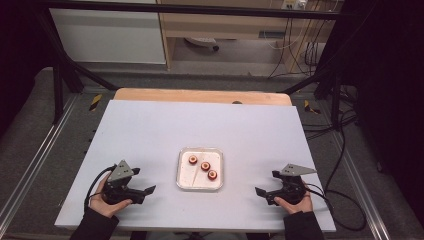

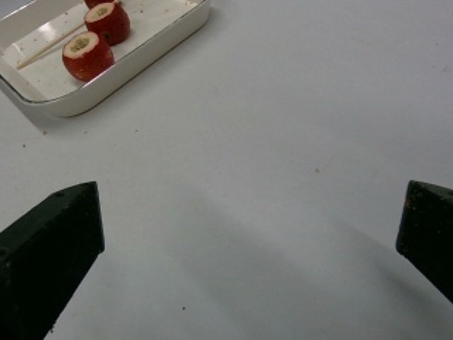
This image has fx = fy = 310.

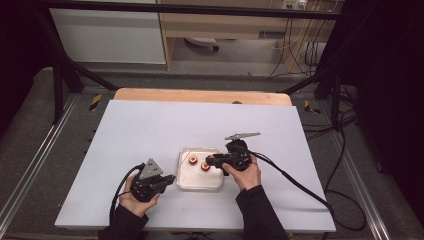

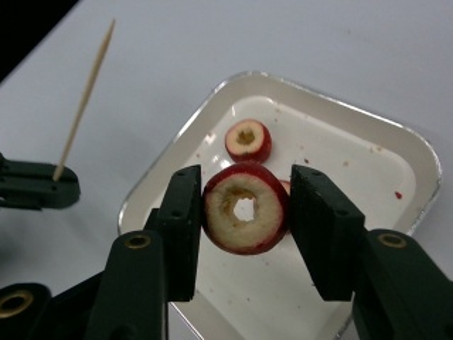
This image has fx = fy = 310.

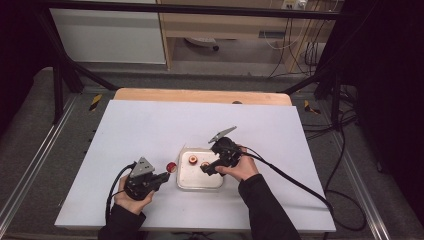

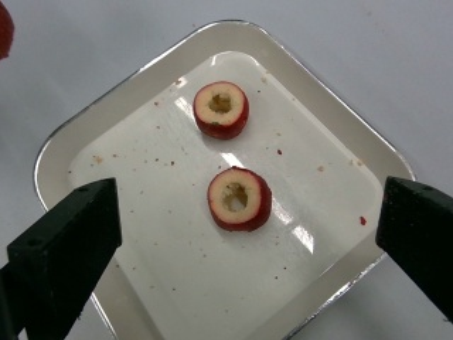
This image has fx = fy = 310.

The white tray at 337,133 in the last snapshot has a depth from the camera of 0.161 m.
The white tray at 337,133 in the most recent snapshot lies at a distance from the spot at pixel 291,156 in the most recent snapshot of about 0.027 m.
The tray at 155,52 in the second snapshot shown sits 0.193 m from the camera.
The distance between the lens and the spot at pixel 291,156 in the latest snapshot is 0.162 m.
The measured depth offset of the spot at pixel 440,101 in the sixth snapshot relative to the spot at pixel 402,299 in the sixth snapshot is 0.027 m.
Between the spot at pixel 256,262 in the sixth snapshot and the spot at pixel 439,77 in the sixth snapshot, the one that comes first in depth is the spot at pixel 256,262 in the sixth snapshot.
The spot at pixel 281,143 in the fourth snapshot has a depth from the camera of 0.202 m.
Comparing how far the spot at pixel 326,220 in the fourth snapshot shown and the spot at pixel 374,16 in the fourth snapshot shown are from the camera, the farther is the spot at pixel 374,16 in the fourth snapshot shown.
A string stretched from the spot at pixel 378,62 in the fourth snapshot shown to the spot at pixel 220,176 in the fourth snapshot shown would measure 0.171 m.
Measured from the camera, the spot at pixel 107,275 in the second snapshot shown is 0.121 m away.
